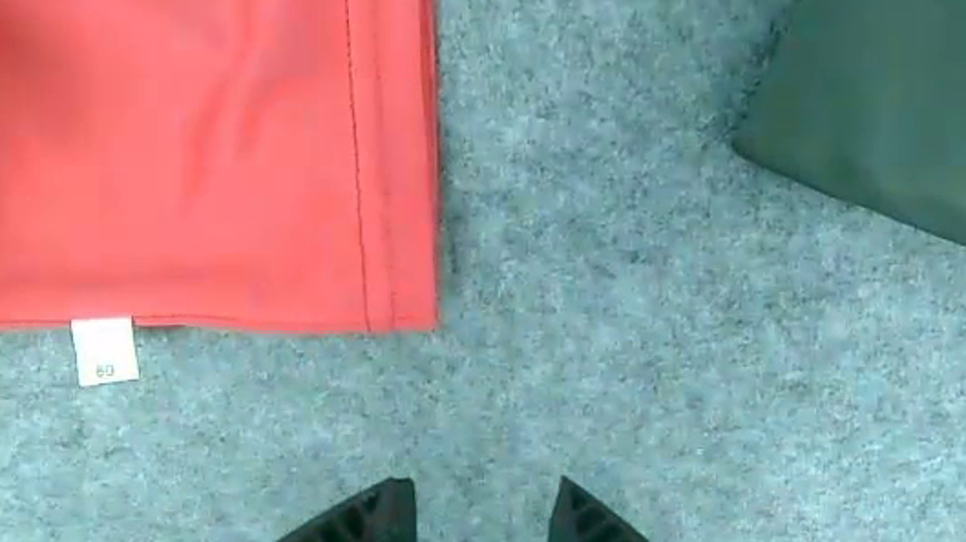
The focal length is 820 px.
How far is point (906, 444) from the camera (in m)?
0.24
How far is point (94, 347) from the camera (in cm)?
21.9
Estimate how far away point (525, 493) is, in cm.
23.4
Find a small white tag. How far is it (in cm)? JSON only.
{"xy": [103, 347], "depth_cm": 21.9}
